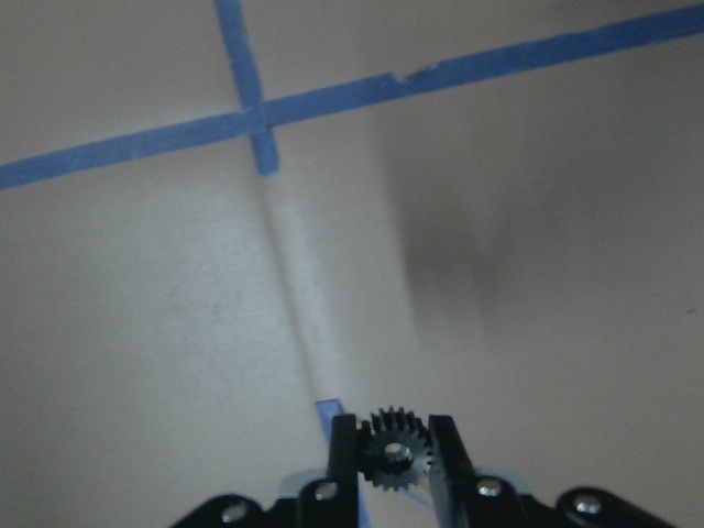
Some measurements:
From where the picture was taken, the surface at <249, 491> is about 0.240 m away.
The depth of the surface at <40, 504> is 0.252 m.
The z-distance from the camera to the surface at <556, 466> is 0.225 m.
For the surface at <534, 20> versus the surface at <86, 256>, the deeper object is the surface at <86, 256>.
